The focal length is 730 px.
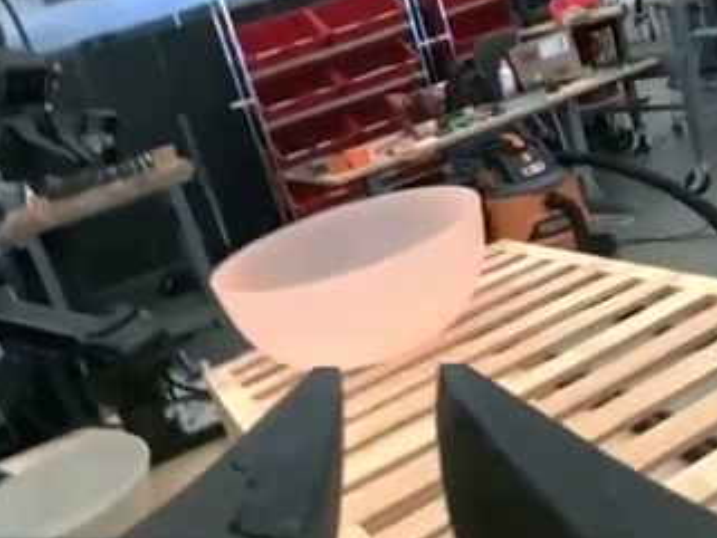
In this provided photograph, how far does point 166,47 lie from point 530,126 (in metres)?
2.038

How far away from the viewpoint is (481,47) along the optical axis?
11.600ft

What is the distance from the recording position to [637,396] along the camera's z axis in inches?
11.98

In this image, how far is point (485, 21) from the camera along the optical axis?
4.582 meters

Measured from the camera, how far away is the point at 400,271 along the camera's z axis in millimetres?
365

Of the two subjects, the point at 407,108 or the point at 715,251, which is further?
the point at 407,108

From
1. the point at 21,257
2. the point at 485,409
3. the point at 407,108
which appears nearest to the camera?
the point at 485,409

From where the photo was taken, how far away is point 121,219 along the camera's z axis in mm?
3031

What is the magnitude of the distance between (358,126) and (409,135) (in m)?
0.903

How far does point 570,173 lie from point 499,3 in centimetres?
194.5

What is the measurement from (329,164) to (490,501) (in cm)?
328.3

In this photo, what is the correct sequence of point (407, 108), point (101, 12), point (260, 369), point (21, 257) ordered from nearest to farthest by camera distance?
point (260, 369), point (21, 257), point (407, 108), point (101, 12)

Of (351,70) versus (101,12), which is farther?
(101,12)

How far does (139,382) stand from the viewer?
730 mm

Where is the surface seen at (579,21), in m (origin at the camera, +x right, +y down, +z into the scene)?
(1.080, -1.221, 3.605)

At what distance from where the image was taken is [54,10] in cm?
487.1

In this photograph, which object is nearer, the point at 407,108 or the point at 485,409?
the point at 485,409

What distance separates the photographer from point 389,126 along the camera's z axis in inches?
149.03

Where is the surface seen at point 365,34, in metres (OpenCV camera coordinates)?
(0.030, -1.345, 4.141)

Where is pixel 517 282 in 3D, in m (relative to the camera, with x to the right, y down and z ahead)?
(0.099, 0.008, 0.464)

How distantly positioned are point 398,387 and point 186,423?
455 millimetres

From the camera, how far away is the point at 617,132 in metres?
4.307
